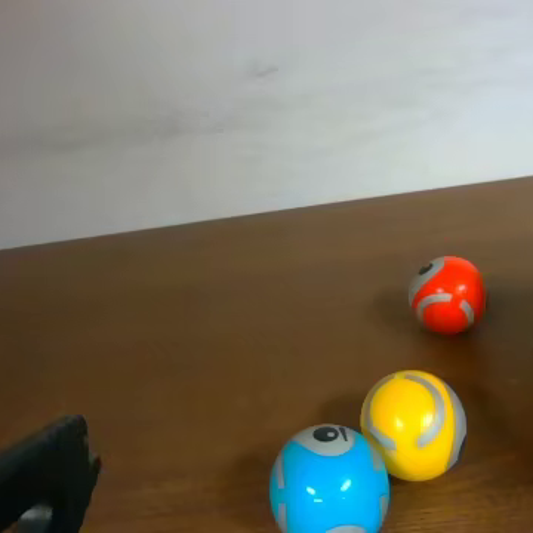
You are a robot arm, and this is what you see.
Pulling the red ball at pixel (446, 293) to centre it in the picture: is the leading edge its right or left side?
Left.

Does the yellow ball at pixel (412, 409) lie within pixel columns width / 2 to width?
Yes.

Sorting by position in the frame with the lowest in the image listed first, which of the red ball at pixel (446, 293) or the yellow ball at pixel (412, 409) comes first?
The yellow ball.

